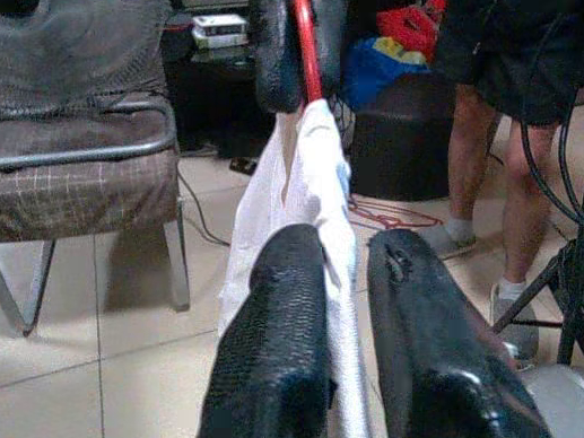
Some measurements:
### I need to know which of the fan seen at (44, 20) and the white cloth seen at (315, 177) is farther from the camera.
Of the fan seen at (44, 20) and the white cloth seen at (315, 177), the one farther from the camera is the fan.

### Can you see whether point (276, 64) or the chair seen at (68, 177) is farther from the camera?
For point (276, 64) versus the chair seen at (68, 177), the deeper object is the chair seen at (68, 177).

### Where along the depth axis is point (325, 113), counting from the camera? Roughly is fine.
The estimated depth of point (325, 113) from the camera is 13 centimetres.

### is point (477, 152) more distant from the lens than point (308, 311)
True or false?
true

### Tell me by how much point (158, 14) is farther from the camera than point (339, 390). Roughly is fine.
How much farther point (158, 14) is than point (339, 390) from the camera: 90 centimetres.

